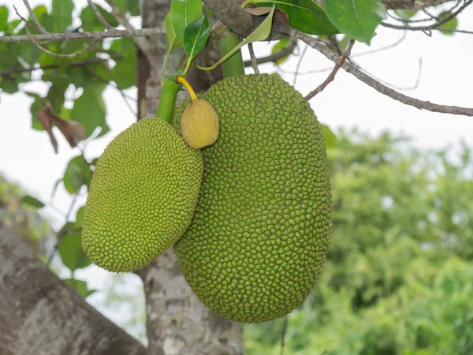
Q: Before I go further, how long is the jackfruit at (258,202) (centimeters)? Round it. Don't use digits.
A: Thirty-nine centimetres.
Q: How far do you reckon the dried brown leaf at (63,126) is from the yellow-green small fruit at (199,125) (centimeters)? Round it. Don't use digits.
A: Seventy-one centimetres.
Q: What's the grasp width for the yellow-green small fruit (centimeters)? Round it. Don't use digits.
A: Six centimetres.
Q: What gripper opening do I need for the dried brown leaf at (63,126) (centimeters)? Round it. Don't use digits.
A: Six centimetres.
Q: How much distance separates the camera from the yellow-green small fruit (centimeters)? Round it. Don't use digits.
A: One hundred twenty-eight centimetres.
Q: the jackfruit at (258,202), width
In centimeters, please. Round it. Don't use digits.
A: Twenty-one centimetres.
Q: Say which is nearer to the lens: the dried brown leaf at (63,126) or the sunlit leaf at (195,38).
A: The sunlit leaf.
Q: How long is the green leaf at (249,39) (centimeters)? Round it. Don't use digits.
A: Fourteen centimetres.
